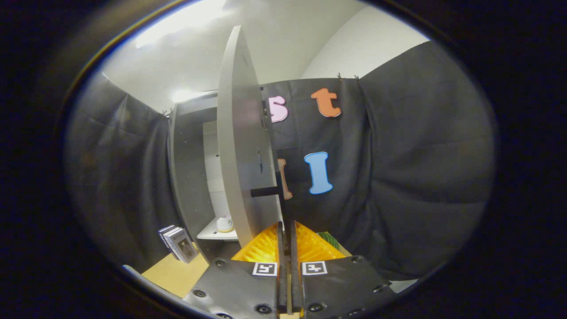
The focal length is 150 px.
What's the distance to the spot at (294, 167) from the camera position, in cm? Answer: about 91.4 centimetres
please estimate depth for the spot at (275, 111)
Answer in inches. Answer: about 35.7 inches
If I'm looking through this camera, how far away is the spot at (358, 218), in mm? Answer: about 902 millimetres
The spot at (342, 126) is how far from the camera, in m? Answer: about 0.876 metres
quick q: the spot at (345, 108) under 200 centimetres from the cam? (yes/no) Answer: yes
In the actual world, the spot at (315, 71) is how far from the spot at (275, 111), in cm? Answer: about 129.1 centimetres
